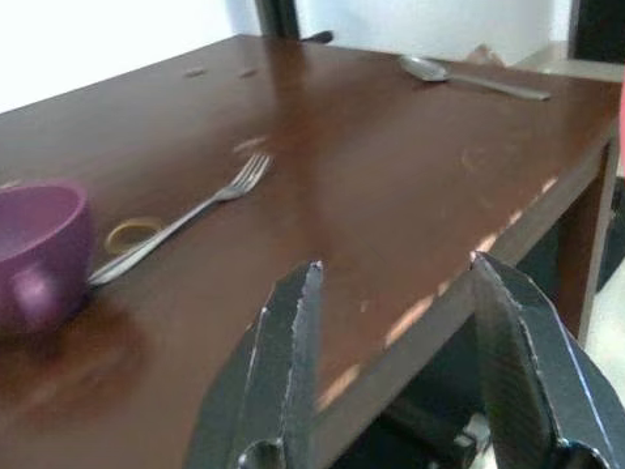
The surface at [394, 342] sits 281 mm from the camera.
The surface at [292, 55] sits 775 mm from the camera.
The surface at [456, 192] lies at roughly 374 mm from the camera.
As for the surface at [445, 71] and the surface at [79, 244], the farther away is the surface at [445, 71].
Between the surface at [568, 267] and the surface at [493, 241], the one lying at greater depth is the surface at [568, 267].
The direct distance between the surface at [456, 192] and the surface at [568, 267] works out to 296 mm.
